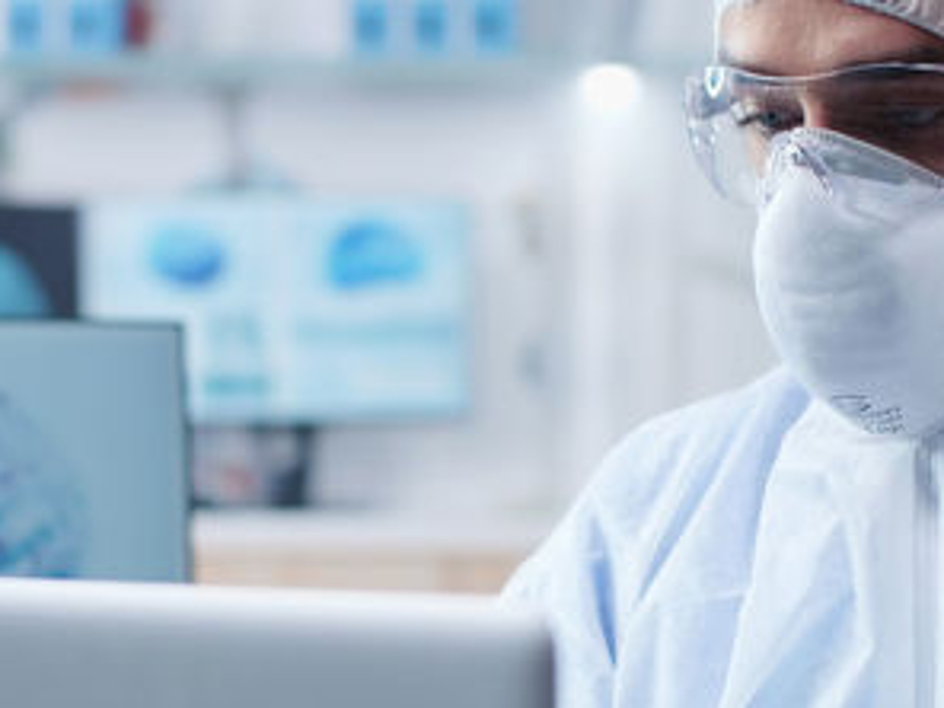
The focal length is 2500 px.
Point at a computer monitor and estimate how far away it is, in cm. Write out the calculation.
Location: (295, 301)
Edges: (84, 259), (470, 336)
Span in the image = √((470 - 84)² + (336 - 259)²) = 394 px
Real span ≈ 48.9 cm
Depth = focal length × real span / span in the image = 2500 × 48.9 / 394 = 310.3 cm
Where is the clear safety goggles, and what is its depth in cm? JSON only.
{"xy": [859, 113], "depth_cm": 116.8}
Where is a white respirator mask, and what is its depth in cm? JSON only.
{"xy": [885, 282], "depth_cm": 115.1}
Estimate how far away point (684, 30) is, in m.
2.976
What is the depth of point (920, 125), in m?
1.166
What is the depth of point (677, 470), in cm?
129.3
